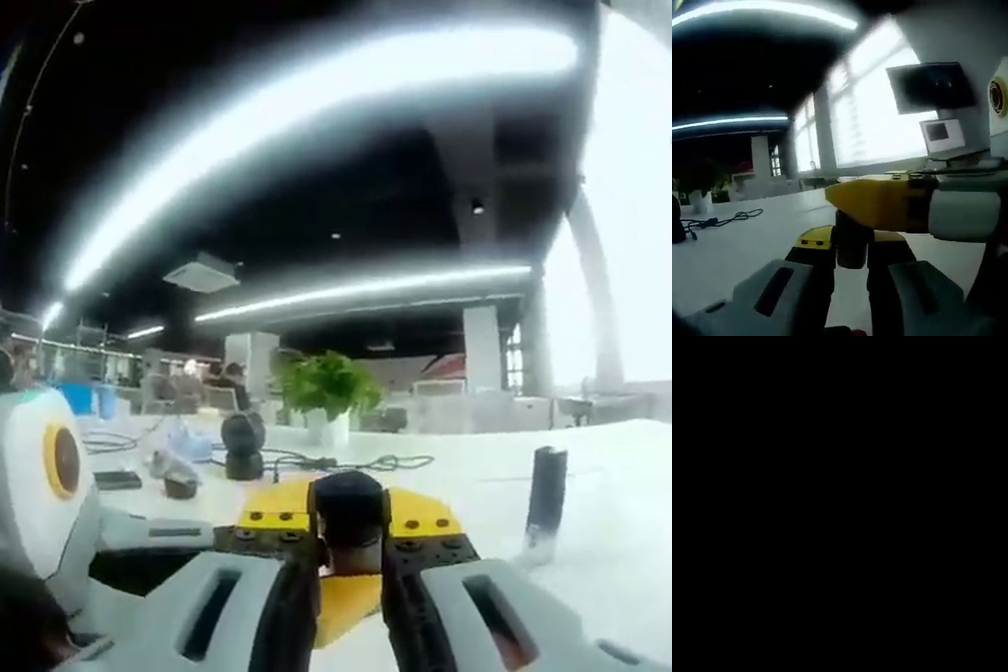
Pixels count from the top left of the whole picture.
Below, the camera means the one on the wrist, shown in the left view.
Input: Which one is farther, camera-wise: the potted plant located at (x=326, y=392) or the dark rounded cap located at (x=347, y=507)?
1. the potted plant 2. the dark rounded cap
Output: 1
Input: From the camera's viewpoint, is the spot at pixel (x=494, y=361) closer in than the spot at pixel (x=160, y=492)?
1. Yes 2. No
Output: 2
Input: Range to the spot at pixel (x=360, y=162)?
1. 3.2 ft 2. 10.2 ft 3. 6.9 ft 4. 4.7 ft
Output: 3
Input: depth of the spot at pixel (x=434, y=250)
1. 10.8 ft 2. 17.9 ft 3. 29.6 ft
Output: 1
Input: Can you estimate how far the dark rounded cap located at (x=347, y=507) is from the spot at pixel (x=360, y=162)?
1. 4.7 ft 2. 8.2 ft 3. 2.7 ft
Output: 2
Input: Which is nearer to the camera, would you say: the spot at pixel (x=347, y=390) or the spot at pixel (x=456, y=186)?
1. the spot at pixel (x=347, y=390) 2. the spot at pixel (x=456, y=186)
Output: 1
